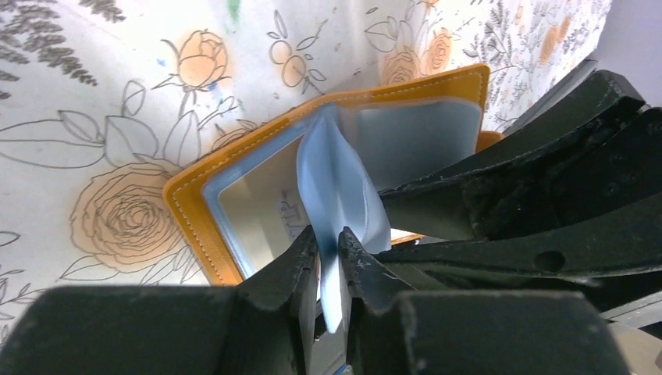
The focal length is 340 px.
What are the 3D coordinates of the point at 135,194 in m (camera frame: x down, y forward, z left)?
(0.001, 0.111, 0.066)

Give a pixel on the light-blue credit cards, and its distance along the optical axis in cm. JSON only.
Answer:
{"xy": [336, 176], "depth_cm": 14.5}

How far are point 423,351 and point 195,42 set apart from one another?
0.367ft

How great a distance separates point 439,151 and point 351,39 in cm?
6.6

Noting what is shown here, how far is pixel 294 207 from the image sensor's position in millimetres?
158

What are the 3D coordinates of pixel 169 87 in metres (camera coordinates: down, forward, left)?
(-0.033, 0.107, 0.052)

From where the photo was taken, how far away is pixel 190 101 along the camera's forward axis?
113 mm

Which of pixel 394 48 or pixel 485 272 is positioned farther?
pixel 394 48

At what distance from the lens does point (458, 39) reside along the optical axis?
218 mm

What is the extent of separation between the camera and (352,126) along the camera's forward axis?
6.12 inches

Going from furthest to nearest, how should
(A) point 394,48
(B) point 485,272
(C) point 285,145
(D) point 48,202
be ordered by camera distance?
(A) point 394,48, (C) point 285,145, (B) point 485,272, (D) point 48,202

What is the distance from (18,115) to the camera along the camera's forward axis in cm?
8.4

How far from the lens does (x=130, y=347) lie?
0.03m

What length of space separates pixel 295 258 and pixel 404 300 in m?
0.07

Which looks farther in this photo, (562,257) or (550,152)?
(550,152)

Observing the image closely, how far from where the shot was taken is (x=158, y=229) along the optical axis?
0.12 metres

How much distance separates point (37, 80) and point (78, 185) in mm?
30

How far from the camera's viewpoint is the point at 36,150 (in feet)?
0.29
